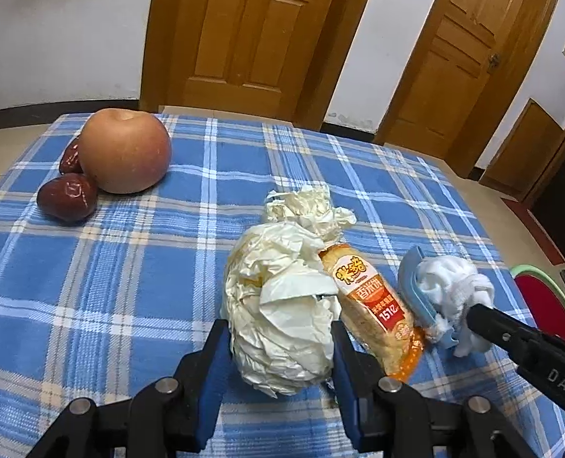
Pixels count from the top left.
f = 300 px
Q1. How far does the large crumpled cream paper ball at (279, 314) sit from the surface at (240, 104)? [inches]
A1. roughly 68.8 in

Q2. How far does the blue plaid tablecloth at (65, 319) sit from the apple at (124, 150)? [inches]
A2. roughly 4.7 in

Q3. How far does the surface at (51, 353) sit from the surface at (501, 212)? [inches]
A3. roughly 99.9 in

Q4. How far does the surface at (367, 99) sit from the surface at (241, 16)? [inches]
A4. roughly 32.3 in

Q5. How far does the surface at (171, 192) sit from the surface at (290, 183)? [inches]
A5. roughly 4.2 in

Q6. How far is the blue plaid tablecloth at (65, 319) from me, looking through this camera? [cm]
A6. roughly 13.5 cm

